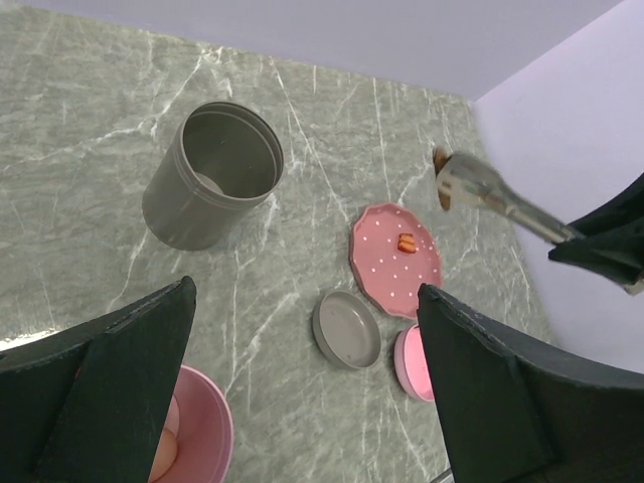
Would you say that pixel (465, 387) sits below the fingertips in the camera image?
Yes.
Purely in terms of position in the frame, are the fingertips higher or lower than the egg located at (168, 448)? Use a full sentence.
In the frame, the fingertips appear higher than the egg located at (168, 448).
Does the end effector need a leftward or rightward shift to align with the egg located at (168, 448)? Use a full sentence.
To bring the tool in line with the egg located at (168, 448), nudge it left.
